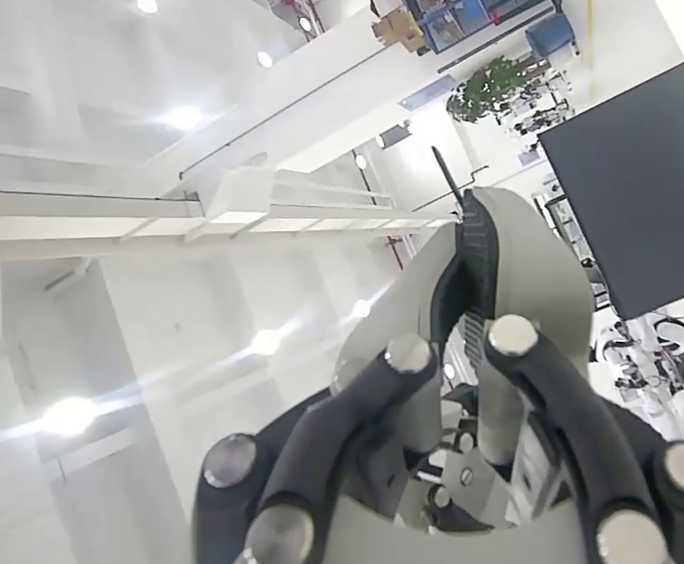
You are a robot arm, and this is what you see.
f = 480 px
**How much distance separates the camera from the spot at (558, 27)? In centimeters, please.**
Somewhere near 490.0 cm.

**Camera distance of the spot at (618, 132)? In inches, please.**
55.0 in from the camera.

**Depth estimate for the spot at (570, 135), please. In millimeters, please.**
Roughly 1487 mm from the viewpoint.

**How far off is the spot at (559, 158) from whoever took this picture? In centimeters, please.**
151.9 cm, roughly.

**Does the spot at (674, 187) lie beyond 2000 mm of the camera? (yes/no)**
no

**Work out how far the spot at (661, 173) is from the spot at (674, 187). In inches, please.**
Somewhere around 2.4 in.

